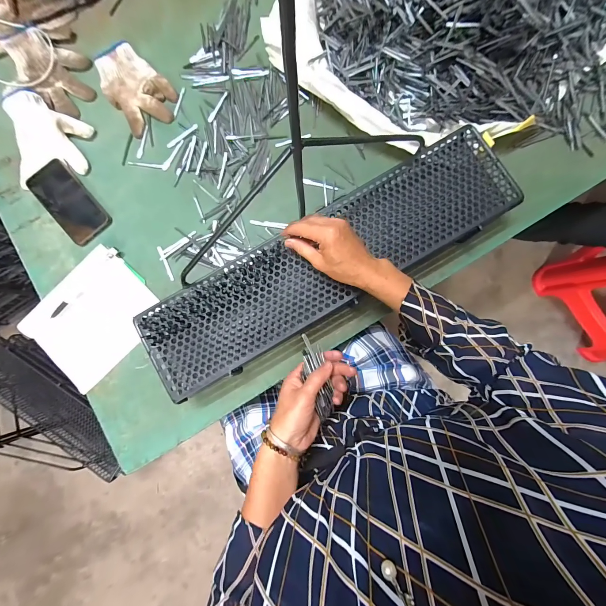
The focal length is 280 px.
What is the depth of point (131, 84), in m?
0.513
